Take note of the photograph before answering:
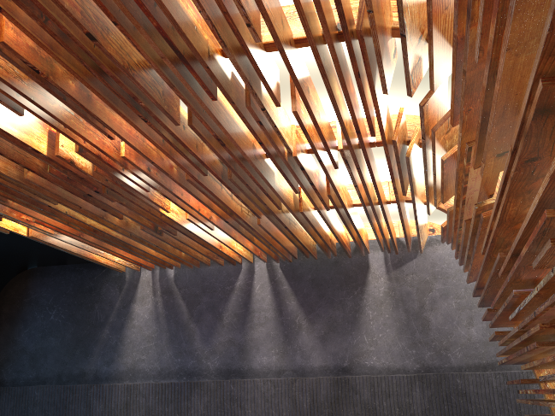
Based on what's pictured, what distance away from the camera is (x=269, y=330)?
319 inches

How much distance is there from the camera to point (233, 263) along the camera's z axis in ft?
26.8

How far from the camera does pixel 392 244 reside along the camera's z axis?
806 cm

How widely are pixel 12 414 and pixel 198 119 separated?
5937mm

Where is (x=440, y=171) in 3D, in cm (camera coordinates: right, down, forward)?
(101, -23, 476)

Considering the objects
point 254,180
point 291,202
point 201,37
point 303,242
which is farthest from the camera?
point 303,242

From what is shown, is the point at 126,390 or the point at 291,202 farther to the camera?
the point at 126,390

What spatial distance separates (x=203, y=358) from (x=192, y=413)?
0.55 metres

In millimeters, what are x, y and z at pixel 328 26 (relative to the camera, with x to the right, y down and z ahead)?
(203, -714, 2913)

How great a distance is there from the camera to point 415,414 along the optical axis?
7645 millimetres

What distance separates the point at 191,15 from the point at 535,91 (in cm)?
143

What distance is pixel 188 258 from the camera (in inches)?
314

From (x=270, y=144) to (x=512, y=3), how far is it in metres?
2.62

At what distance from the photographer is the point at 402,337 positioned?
784 centimetres

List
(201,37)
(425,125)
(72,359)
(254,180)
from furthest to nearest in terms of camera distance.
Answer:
(72,359)
(254,180)
(425,125)
(201,37)

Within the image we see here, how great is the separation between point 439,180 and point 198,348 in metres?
4.14

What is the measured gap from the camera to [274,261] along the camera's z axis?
8.26m

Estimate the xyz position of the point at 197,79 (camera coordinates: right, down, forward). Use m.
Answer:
(-0.36, -0.57, 3.32)

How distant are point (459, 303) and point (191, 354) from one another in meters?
2.83

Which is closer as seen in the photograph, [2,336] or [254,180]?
[254,180]

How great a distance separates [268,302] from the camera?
26.8 feet

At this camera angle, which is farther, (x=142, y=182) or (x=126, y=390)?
(x=126, y=390)

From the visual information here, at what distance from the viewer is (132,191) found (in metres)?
5.21
